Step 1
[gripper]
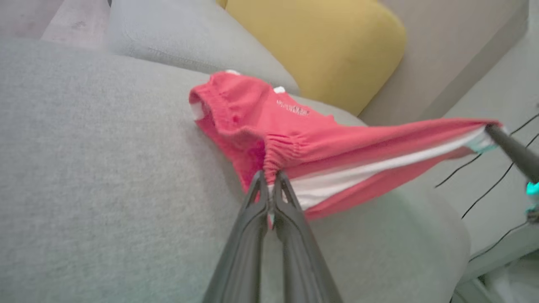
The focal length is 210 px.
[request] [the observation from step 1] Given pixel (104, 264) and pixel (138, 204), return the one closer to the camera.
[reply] pixel (104, 264)
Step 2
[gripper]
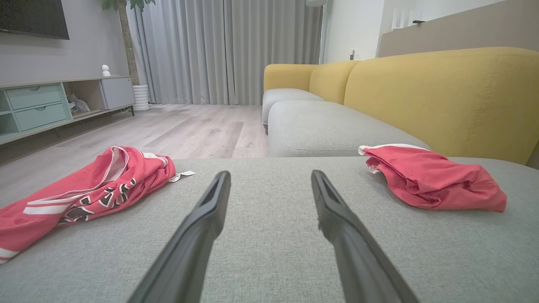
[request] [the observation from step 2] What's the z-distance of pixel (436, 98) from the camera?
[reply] 76.8 cm
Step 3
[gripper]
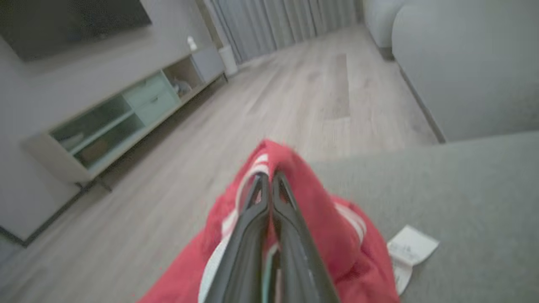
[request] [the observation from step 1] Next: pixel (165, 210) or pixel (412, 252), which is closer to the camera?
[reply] pixel (165, 210)
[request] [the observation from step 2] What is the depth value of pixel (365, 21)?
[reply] 190.3 cm
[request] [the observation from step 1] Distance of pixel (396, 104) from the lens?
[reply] 82.9 cm
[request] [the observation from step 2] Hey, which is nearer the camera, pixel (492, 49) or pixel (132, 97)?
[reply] pixel (492, 49)
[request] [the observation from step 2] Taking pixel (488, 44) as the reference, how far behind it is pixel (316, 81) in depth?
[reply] 161.9 cm
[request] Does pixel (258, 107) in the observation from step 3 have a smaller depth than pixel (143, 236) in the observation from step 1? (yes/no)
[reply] no
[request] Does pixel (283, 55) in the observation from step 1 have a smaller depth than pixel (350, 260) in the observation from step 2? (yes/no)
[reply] no
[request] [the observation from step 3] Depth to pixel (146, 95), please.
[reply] 163.8 cm
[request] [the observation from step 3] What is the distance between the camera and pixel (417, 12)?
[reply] 82.4 cm
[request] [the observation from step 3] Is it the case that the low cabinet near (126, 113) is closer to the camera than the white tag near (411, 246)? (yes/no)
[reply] no
